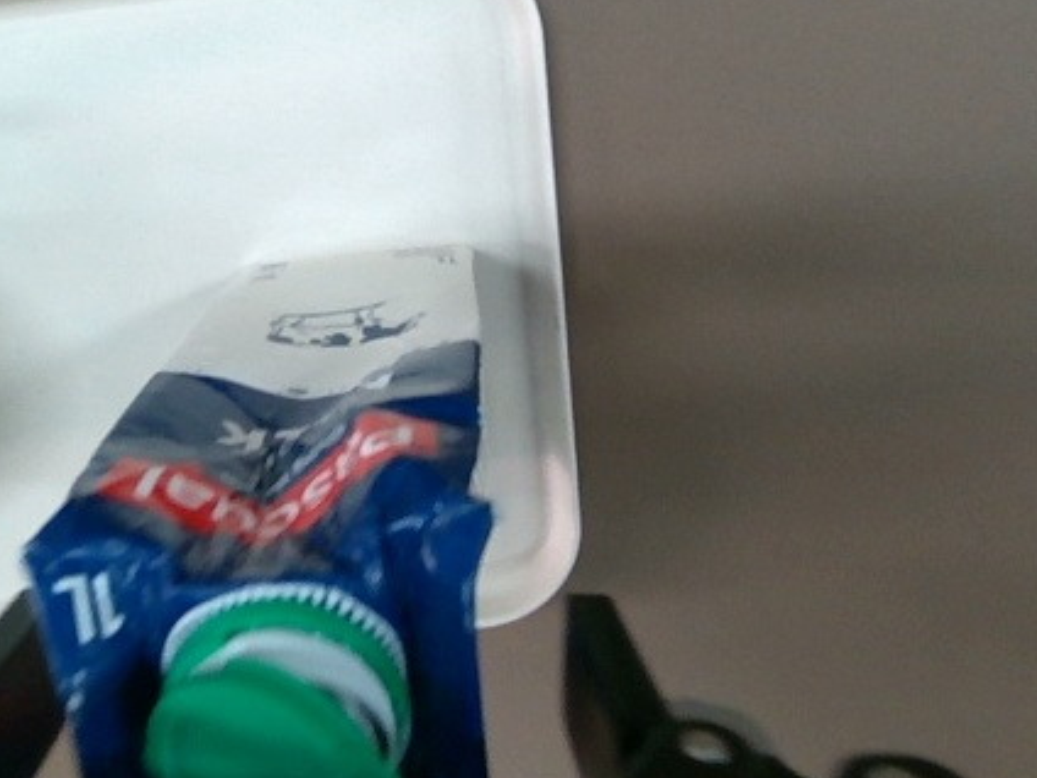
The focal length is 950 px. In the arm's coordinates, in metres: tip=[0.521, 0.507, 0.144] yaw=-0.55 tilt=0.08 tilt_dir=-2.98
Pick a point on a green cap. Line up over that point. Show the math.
Green cap: at (284, 732)
Where the gripper would land: (377, 391)
Offset right in the picture ≈ 0.002 m
Offset up in the picture ≈ 0.019 m (measured in the arm's xy plane; from this camera angle, the point appears below the landing spot)
Picture right, in the arm's axes = (cos(yaw), sin(yaw)) = (cos(-0.55), sin(-0.55)) = (0.853, -0.523)
Picture up, in the arm's axes = (-sin(yaw), cos(yaw)) = (0.523, 0.853)
Move = offset right × picture right + offset up × picture up = 0.002 × (0.853, -0.523) + 0.019 × (0.523, 0.853) = (0.012, 0.015) m
Target = tip + move = (0.521, 0.507) + (0.012, 0.015) = (0.533, 0.522) m
Distance to move = √(0.012² + 0.015²) = 0.019 m
Lined up before moving (within 0.02 m)? 0.019 < 0.02, so yes
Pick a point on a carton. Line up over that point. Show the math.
Carton: at (294, 500)
Where the gripper would land: (377, 391)
Offset right in the picture ≈ 0.001 m
Offset up in the picture ≈ 0.037 m (measured in the arm's xy plane; from this camera angle, the point appears below the landing spot)
Picture right, in the arm's axes = (cos(yaw), sin(yaw)) = (cos(-0.55), sin(-0.55)) = (0.853, -0.523)
Picture up, in the arm's axes = (-sin(yaw), cos(yaw)) = (0.523, 0.853)
Move = offset right × picture right + offset up × picture up = 0.001 × (0.853, -0.523) + 0.037 × (0.523, 0.853) = (0.020, 0.031) m
Target = tip + move = (0.521, 0.507) + (0.020, 0.031) = (0.541, 0.538) m
Distance to move = √(0.020² + 0.031²) = 0.037 m
Lined up before moving (within 0.02 m)? 0.037 ≥ 0.02, so no
